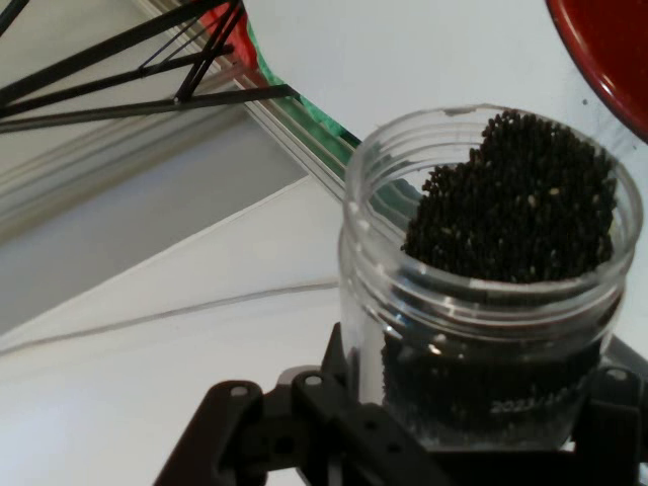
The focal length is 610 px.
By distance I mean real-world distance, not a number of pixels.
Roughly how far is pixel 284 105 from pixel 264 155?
0.285 feet

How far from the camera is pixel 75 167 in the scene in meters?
1.024

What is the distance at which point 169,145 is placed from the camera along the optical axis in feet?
3.482

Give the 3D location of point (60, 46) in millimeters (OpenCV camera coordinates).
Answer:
(-598, -447, 1403)

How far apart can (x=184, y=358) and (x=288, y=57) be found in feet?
1.230

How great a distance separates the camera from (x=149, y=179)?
3.340 feet

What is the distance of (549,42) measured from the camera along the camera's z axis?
1.042 feet

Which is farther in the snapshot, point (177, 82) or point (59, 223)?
point (177, 82)

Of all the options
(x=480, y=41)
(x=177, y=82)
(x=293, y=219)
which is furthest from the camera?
(x=177, y=82)

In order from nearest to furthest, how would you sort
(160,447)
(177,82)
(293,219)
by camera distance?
(160,447), (293,219), (177,82)

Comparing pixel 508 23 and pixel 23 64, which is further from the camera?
pixel 23 64

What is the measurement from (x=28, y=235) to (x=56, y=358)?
27.6 centimetres

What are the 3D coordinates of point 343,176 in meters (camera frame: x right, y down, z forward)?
(0.026, -0.087, 0.800)

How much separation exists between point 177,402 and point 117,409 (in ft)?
0.236

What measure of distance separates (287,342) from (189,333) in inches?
5.15

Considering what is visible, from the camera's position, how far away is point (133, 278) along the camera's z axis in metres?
0.854

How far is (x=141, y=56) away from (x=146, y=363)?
2.499 ft

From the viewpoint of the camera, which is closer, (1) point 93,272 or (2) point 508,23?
(2) point 508,23

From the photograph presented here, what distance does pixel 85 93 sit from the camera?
920 millimetres

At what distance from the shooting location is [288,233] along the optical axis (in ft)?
2.805

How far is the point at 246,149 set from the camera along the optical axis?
102.8 cm

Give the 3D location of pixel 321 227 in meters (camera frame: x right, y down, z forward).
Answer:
(-0.004, -0.022, 0.847)

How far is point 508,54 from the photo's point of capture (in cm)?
35.1
